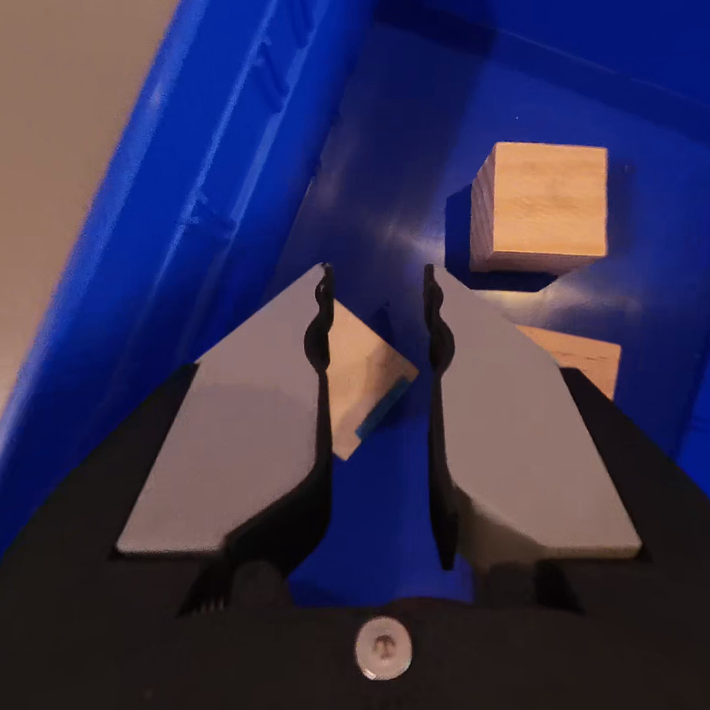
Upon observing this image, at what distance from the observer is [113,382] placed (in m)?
0.12

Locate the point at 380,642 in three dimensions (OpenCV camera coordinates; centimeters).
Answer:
(0.3, 3.0, 5.4)

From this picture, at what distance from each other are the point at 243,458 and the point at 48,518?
0.03m

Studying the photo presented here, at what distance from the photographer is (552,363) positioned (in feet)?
0.31

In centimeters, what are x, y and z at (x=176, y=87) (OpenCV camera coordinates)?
(-3.9, -5.9, 10.3)

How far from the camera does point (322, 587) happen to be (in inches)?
7.95

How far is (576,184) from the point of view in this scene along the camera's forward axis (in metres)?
0.16

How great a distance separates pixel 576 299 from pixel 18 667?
0.20 meters

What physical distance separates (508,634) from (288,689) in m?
0.02

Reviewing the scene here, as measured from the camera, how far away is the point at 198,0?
3.95 inches

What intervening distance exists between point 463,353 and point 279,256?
0.12 meters

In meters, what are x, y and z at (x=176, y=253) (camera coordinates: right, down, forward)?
(-0.046, -0.028, 0.128)

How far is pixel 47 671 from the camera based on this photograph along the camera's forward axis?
0.184ft

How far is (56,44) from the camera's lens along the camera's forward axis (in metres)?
0.20

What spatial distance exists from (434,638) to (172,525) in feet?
0.12

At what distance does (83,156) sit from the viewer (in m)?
0.20

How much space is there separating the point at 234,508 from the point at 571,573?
0.148ft

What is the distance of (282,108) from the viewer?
15.0 centimetres
